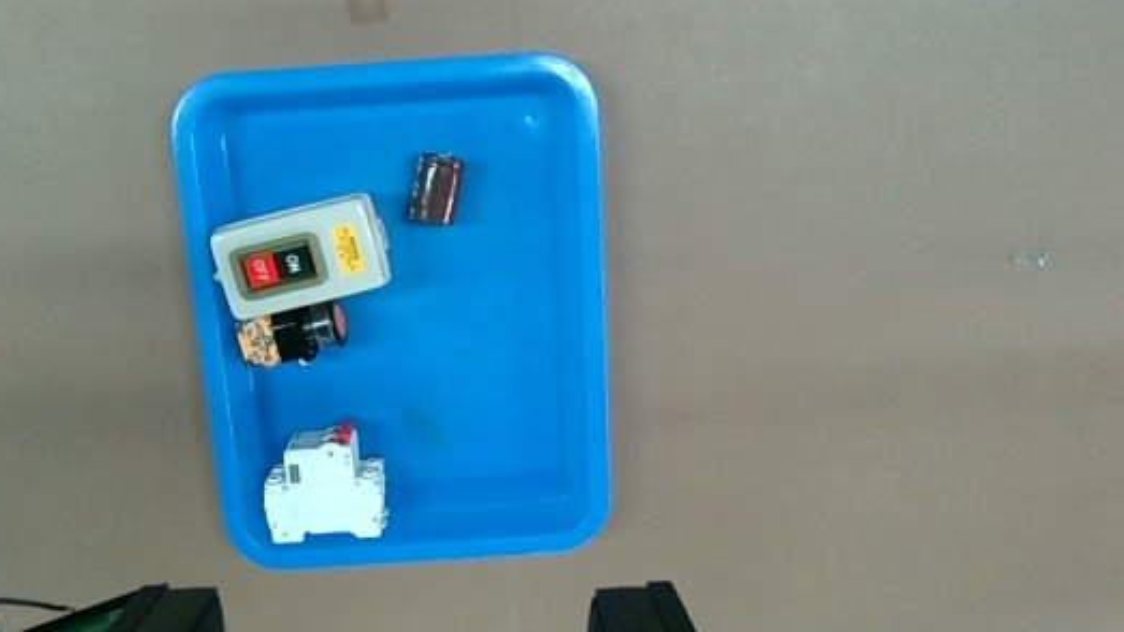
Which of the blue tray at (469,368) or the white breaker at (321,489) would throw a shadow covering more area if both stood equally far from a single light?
the blue tray
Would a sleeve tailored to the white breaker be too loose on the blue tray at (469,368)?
no
